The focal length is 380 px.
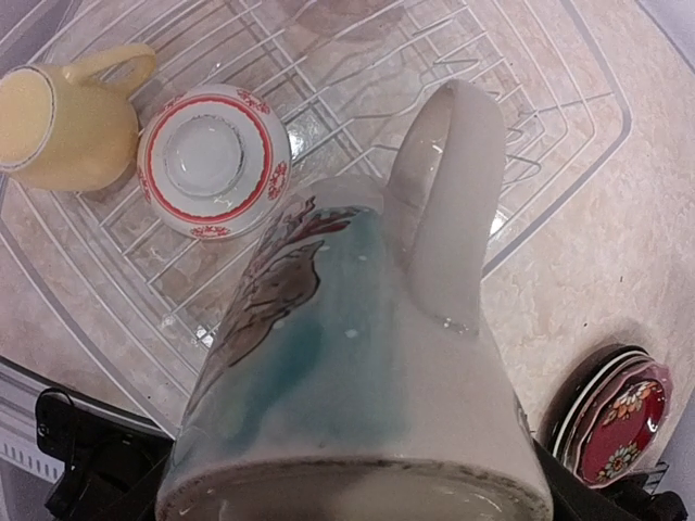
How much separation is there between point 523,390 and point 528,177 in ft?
0.773

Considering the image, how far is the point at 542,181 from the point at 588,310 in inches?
6.78

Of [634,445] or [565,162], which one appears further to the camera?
[634,445]

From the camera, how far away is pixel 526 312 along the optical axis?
37.2 cm

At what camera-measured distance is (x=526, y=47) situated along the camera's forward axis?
1.080ft

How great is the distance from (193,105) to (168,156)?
0.038 m

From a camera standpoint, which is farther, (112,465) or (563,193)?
(563,193)

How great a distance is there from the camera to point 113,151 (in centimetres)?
21.0

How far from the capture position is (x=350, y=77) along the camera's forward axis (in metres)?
0.296

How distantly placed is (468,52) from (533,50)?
0.286ft

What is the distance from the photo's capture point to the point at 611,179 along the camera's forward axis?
14.96 inches

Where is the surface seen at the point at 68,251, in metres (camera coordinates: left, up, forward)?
(0.234, 0.009, 0.263)

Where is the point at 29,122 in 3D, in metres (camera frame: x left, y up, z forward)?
(0.160, 0.070, 0.137)

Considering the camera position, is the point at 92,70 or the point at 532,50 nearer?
the point at 92,70

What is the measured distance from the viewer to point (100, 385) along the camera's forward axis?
28.5 centimetres

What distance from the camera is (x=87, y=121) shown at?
17.0 cm

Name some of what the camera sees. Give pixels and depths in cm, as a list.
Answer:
- yellow mug (64, 126): 15.2 cm
- rack (543, 118): 34.5 cm
- upturned red-rimmed small bowl (215, 163): 20.5 cm

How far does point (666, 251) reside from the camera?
429mm
